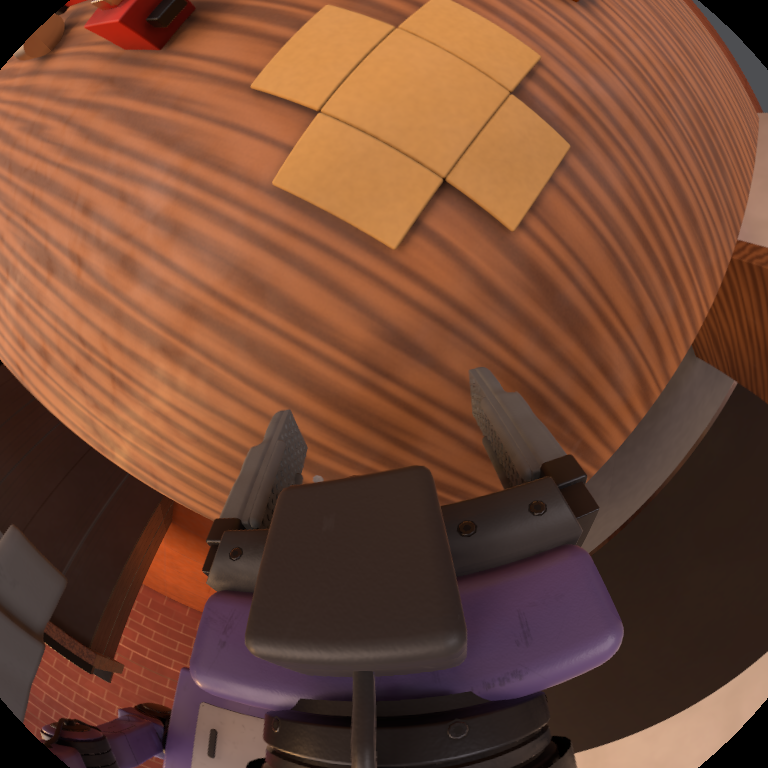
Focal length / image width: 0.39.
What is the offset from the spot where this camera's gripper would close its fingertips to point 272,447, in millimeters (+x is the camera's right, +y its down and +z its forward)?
(-49, 14, -32)

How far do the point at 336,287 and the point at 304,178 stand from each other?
0.066m

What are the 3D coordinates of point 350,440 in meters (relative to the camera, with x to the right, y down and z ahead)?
(-0.024, 0.040, 0.211)

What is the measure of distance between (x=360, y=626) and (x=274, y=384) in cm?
17.6

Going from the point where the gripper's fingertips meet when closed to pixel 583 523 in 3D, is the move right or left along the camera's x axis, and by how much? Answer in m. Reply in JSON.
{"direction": "right", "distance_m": 0.057}

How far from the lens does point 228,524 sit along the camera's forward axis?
0.086m

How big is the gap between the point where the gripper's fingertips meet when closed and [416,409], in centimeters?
5.0

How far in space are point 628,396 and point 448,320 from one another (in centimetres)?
19.6

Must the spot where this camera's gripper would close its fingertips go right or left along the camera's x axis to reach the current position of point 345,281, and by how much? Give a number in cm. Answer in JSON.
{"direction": "left", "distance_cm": 2.1}

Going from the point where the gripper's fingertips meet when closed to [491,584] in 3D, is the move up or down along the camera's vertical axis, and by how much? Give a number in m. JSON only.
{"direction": "down", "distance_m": 0.025}

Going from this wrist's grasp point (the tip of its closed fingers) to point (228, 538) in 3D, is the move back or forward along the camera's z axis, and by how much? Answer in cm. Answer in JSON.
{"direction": "back", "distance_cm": 8.7}

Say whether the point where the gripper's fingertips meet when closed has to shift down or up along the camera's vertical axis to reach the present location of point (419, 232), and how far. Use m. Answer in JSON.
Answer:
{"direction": "up", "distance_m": 0.099}

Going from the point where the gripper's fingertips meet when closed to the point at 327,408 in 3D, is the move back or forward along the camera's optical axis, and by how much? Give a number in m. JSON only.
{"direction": "forward", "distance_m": 0.040}

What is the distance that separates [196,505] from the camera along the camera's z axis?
0.242m

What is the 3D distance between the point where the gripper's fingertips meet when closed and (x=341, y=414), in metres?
0.052

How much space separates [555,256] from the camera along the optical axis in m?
0.157

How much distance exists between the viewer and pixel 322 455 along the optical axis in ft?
0.709

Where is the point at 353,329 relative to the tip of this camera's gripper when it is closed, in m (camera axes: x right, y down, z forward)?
(-0.018, -0.047, 0.017)

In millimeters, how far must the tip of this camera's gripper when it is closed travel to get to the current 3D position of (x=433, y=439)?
72

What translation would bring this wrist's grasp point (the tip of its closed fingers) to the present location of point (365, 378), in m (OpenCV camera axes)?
(-0.011, -0.018, 0.032)
